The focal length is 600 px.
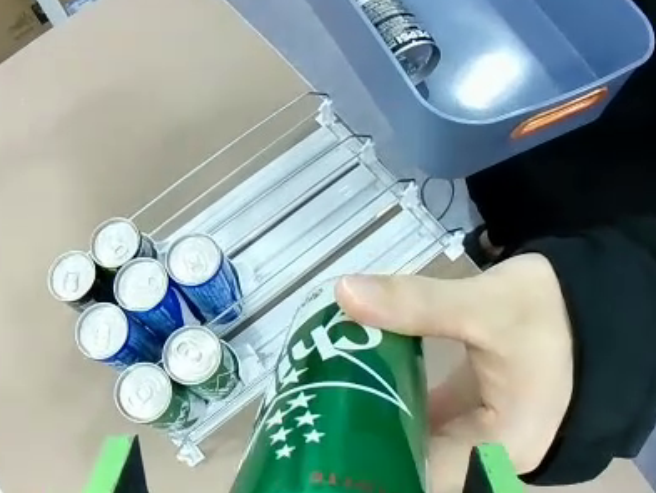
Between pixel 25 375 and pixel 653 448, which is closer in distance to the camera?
pixel 25 375

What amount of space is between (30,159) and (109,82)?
0.154 m

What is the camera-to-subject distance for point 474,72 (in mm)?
475

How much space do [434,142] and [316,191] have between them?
32.7 centimetres

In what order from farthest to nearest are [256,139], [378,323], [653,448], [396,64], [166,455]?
[653,448]
[256,139]
[166,455]
[396,64]
[378,323]

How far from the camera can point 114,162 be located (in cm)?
73.8

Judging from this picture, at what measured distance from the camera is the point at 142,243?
56.5cm

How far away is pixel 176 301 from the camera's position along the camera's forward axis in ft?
1.799

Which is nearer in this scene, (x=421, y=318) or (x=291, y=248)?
(x=421, y=318)

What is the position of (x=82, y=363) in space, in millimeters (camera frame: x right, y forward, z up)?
(-281, 639, -132)

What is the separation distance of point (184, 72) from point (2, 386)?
476mm

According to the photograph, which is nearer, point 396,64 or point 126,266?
point 396,64

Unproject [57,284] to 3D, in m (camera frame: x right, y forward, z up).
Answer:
(-0.263, 0.544, -0.035)

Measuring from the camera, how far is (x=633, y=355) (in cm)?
24.1

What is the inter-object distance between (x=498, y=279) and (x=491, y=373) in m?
0.038

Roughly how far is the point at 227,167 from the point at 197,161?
4.1 centimetres

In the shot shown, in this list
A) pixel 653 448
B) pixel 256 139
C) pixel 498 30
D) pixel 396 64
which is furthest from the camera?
pixel 653 448

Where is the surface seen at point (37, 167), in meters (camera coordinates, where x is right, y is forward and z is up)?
(-0.391, 0.744, 0.112)

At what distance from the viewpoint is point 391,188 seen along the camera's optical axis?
2.286ft

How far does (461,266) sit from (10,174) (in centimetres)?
60.3

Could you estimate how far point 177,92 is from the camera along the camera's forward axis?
30.48 inches

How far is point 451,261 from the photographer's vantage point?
0.662 m

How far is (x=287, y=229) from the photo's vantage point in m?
0.684
